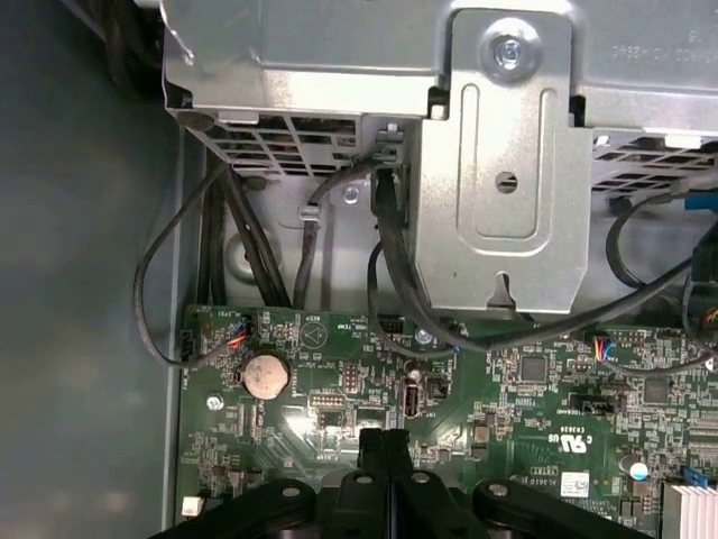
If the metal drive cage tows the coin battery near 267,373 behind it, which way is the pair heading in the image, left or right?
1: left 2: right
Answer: 2
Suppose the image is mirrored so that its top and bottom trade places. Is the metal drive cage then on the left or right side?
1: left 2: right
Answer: 2
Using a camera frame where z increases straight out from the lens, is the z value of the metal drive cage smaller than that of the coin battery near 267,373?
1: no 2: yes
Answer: 2
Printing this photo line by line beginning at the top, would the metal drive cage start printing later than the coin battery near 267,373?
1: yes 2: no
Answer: 2
